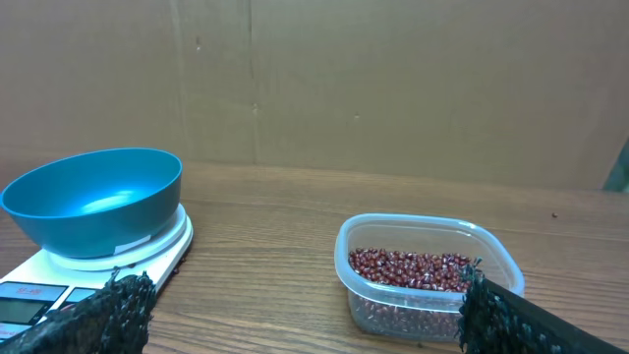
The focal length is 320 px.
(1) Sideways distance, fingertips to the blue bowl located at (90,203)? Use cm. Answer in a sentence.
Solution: The lateral move that lines the hand up with the blue bowl located at (90,203) is 28 centimeters to the left.
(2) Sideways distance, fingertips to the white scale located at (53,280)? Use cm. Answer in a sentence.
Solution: The lateral move that lines the hand up with the white scale located at (53,280) is 26 centimeters to the left.
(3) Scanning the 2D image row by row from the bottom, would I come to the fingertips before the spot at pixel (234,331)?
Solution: No.
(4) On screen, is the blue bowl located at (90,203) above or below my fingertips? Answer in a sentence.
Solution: The blue bowl located at (90,203) appears above the fingertips in the image.
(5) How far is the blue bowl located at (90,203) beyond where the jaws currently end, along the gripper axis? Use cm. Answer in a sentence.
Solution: Measured along the approach axis, the fingertips are short of the blue bowl located at (90,203) by 27 centimeters.
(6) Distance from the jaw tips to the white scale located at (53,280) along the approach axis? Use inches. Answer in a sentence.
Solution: Looking down the gripper's axis, the fingertips are behind the white scale located at (53,280) by 7 inches.
